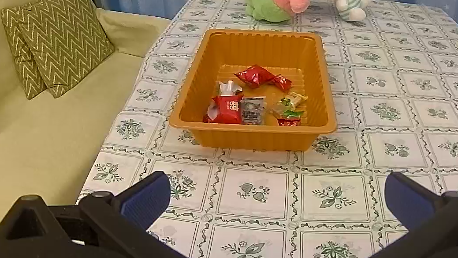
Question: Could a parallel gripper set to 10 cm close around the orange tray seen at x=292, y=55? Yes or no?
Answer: no

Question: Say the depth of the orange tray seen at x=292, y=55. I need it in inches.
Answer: approx. 24.3 in

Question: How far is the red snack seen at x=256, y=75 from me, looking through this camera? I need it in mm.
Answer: approx. 556 mm

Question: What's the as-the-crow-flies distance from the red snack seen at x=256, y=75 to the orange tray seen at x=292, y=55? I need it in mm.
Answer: approx. 99 mm

